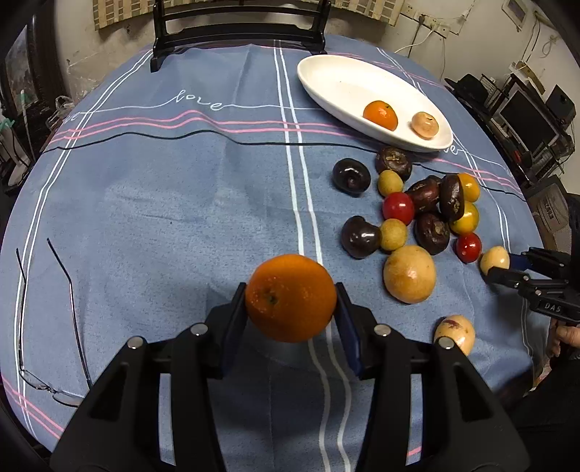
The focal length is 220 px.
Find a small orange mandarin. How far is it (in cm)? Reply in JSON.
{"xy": [377, 112], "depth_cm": 21.9}
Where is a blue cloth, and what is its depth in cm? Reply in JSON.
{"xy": [156, 228], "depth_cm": 15.0}
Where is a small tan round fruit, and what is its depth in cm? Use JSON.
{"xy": [409, 276], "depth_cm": 13.8}
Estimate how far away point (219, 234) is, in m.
0.158
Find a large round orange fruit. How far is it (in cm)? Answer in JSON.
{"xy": [290, 294], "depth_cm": 9.5}
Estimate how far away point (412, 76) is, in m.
0.396
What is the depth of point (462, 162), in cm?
27.1
